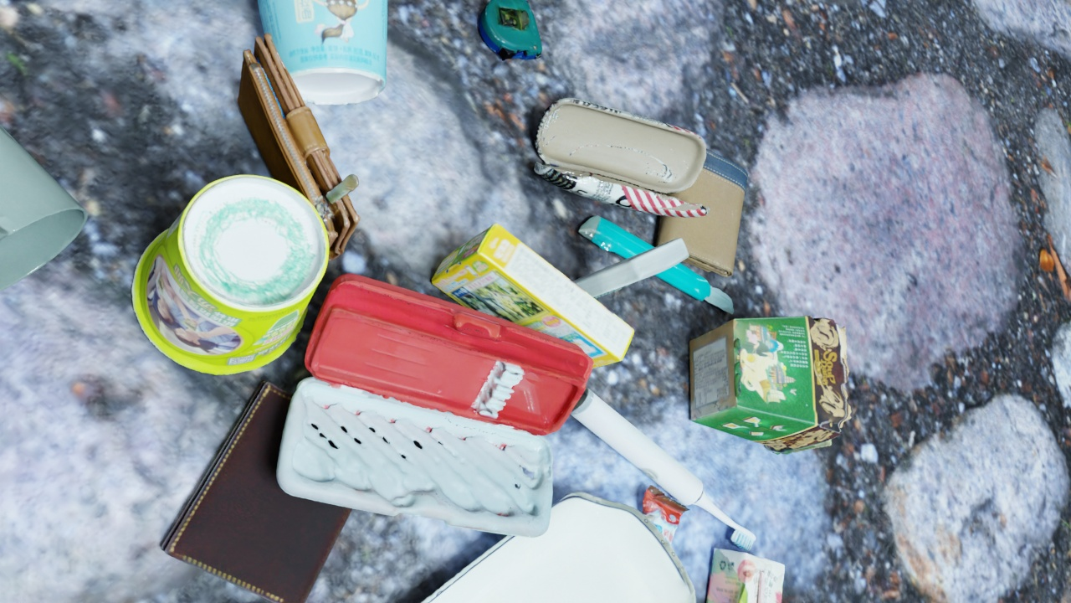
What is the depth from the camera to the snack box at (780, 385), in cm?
69.2
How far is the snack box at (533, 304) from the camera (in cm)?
59.2
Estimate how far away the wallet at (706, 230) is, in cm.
74.8
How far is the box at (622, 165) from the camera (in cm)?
67.3
